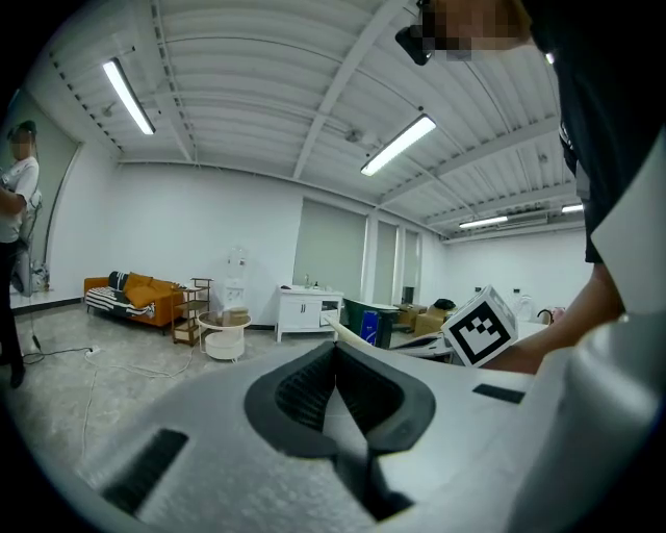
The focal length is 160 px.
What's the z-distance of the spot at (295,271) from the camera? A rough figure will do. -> 10 feet
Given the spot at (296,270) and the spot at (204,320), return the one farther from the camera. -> the spot at (296,270)
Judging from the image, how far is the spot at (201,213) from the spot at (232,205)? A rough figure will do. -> 2 feet
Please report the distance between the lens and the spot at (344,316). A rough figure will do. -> 10 feet
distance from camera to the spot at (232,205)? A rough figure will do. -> 8 feet
